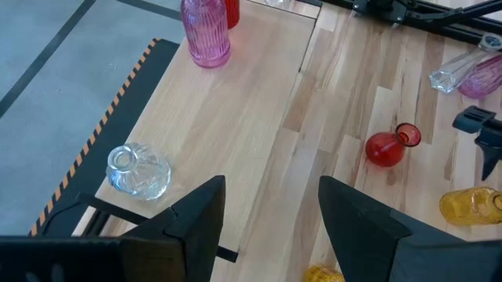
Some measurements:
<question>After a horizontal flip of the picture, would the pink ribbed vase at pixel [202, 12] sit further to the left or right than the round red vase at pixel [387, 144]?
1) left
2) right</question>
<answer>2) right</answer>
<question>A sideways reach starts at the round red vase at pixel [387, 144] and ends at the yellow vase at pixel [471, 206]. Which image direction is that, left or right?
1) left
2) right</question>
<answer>2) right</answer>
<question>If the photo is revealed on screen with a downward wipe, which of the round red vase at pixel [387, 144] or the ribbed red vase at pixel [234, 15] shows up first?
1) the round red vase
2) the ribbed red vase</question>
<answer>2) the ribbed red vase</answer>
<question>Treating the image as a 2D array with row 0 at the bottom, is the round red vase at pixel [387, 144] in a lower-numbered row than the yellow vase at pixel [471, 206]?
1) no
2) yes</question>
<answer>1) no</answer>
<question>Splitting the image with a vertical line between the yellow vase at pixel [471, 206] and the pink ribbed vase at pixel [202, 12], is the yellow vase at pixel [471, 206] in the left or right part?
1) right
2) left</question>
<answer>1) right</answer>
